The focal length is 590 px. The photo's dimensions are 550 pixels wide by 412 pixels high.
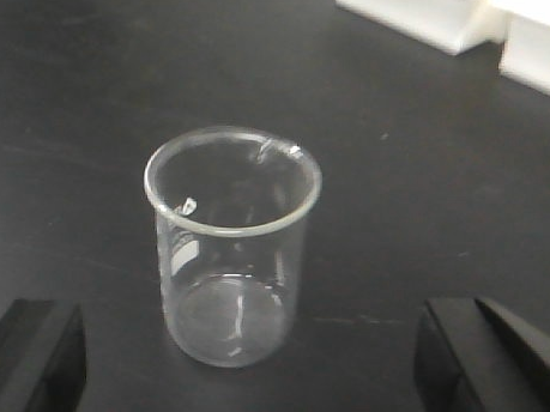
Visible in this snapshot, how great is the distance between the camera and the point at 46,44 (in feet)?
1.395

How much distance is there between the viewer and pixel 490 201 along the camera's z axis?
1.089ft

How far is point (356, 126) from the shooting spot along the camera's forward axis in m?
0.375

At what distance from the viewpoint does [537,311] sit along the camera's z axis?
27.7cm

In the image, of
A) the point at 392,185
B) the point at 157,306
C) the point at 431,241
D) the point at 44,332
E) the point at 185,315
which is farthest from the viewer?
the point at 392,185

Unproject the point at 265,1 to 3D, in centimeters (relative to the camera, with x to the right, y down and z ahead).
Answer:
(-0.9, -18.3, 52.4)

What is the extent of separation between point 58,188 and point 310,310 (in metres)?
0.146

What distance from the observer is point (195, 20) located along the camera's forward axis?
0.479 m

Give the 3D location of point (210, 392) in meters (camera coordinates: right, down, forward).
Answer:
(-0.024, 0.069, 0.223)

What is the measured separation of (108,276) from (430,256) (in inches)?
6.02

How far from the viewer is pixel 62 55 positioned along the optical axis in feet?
1.359

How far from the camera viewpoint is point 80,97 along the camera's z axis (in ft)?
1.223

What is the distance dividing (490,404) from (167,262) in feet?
0.444

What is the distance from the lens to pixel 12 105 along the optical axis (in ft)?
1.179

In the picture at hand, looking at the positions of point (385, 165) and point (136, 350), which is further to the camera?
point (385, 165)

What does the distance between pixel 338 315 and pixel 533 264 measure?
0.362 ft

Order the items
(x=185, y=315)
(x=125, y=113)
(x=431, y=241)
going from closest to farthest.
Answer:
(x=185, y=315) → (x=431, y=241) → (x=125, y=113)

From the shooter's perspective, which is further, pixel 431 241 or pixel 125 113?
pixel 125 113

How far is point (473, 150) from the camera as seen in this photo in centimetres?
36.7

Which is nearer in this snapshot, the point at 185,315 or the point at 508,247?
the point at 185,315

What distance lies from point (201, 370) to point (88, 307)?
0.058 m

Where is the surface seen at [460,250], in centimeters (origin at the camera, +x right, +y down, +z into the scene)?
(9.2, 2.2, 30.1)

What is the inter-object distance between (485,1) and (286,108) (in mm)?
165
